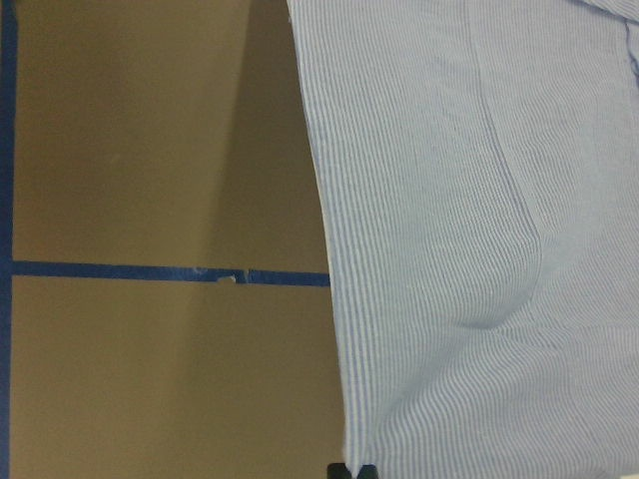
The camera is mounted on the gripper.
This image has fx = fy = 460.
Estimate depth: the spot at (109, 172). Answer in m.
0.305 m
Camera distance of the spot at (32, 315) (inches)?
11.8 in
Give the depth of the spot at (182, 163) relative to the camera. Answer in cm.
31.2 cm
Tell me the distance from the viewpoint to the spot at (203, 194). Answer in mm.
316 mm
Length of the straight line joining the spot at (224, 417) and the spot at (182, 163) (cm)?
18.0 cm
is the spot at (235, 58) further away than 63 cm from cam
no
